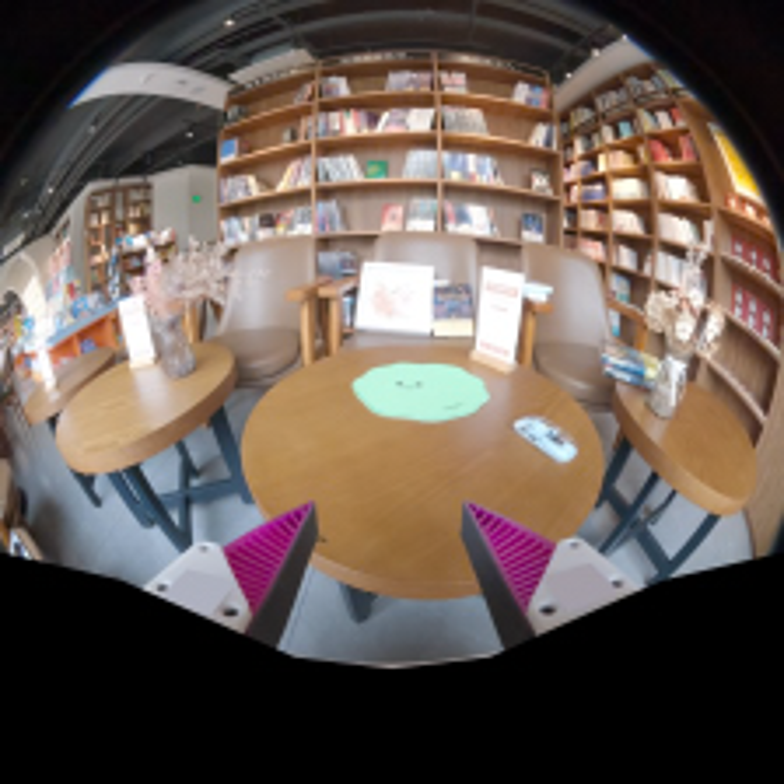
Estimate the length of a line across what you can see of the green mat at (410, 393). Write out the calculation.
Physical size ≈ 24.7 cm
Edges: (355, 393), (488, 393)
Apparent size = 488 − 355 = 133 px
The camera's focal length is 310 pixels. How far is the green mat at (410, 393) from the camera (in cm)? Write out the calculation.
Distance from the camera = focal length × physical size / apparent size = 310 × 24.7 / 133 = 57.6 cm
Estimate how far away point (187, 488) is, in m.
0.801
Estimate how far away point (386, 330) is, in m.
1.170
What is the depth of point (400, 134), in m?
1.499
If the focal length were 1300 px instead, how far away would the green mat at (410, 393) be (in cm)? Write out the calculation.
Distance from the camera = focal length × physical size / apparent size = 1300 × 24.7 / 133 = 241.4 cm
